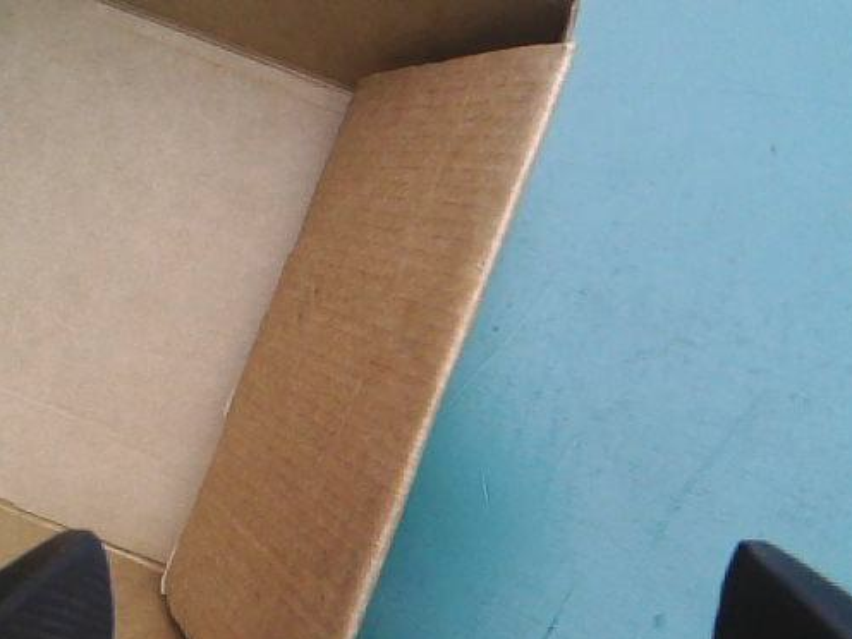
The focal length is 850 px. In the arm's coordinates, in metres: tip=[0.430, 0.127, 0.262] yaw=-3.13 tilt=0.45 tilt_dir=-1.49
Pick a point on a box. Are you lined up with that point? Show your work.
Box: pixel (181, 239)
Where the gripper would land: (424, 507)
Gap right in the image ≈ -0.087 m
Gap up in the image ≈ 0.093 m
Image right, in the arm's axes = (cos(yaw), sin(yaw)) = (cos(-3.13), sin(-3.13)) = (-1.000, -0.012)
Image up, in the arm's axes = (-sin(yaw), cos(yaw)) = (0.012, -1.000)
Move = gap right · image right + gap up · image up = -0.087 · (-1.000, -0.012) + 0.093 · (0.012, -1.000) = (0.088, -0.092) m
New position = tip + move = (0.430, 0.127) + (0.088, -0.092) = (0.518, 0.035) m
Distance to move = √(0.088² + (-0.092)²) = 0.127 m
Lined up (within 0.02 m)? 0.127 ≥ 0.02, so no
